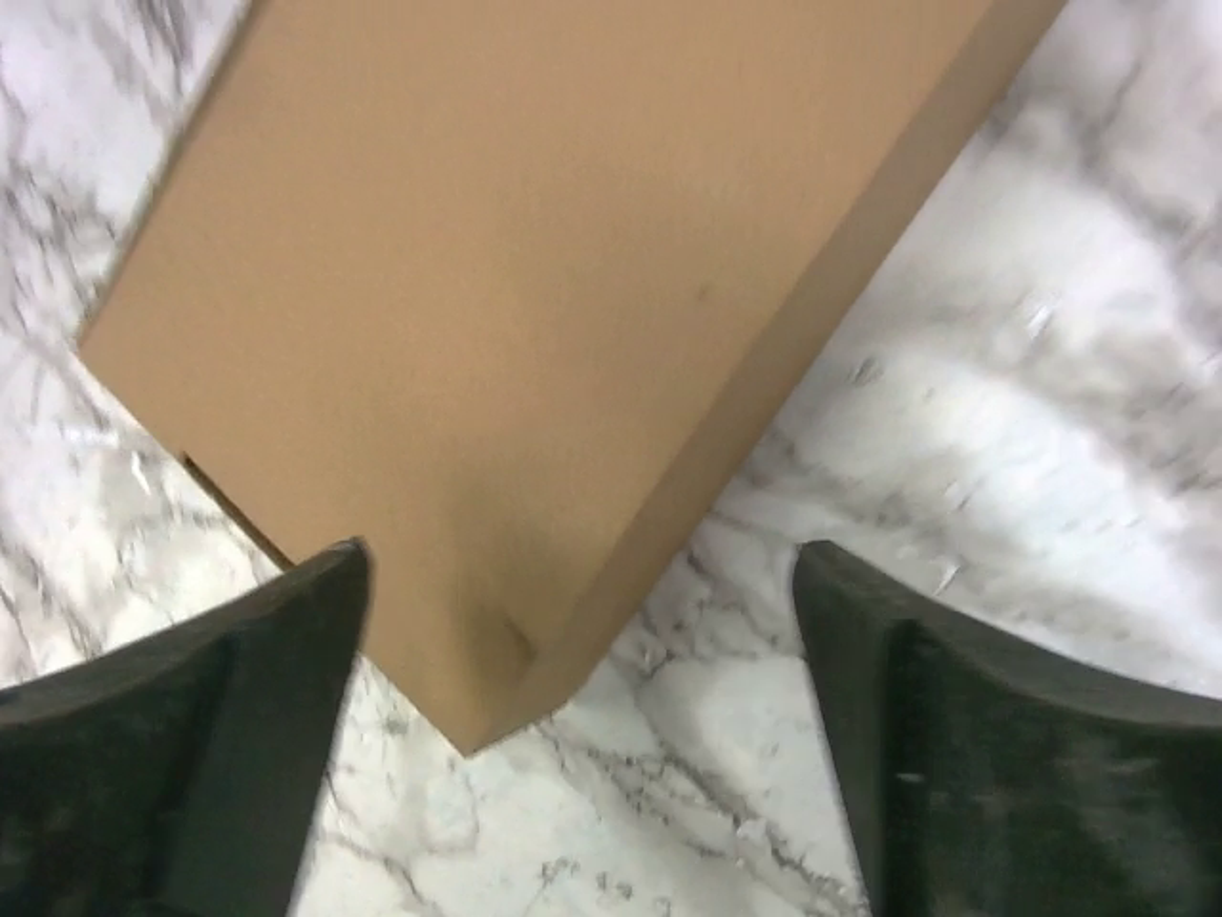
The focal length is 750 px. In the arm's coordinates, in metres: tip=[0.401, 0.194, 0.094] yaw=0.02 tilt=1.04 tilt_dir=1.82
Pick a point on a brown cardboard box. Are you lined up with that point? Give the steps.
Brown cardboard box: pixel (482, 277)
Where the gripper would land if lowered vertically: (614, 553)
Offset right in the image ≈ -0.034 m
Offset up in the image ≈ 0.068 m
Image right, in the arm's axes = (cos(yaw), sin(yaw)) = (cos(0.02), sin(0.02)) = (1.000, 0.020)
Image up, in the arm's axes = (-sin(yaw), cos(yaw)) = (-0.020, 1.000)
Move = offset right * image right + offset up * image up = -0.034 * (1.000, 0.020) + 0.068 * (-0.020, 1.000) = (-0.035, 0.067) m
Goal = tip + move = (0.401, 0.194) + (-0.035, 0.067) = (0.366, 0.261) m
Distance to move = sqrt((-0.035)^2 + 0.067^2) = 0.076 m
Lined up (within 0.02 m)? 0.076 >= 0.02, so no
